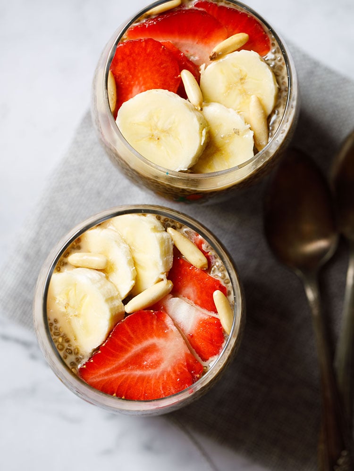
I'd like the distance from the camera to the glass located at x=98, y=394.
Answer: 25.8cm.
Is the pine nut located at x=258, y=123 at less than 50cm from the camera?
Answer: Yes.
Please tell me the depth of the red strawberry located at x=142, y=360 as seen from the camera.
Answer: 26.1cm.
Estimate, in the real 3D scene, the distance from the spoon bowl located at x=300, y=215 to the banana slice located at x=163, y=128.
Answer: 9.0cm.
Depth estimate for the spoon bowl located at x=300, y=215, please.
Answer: 32.6cm.
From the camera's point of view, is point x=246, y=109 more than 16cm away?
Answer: Yes.
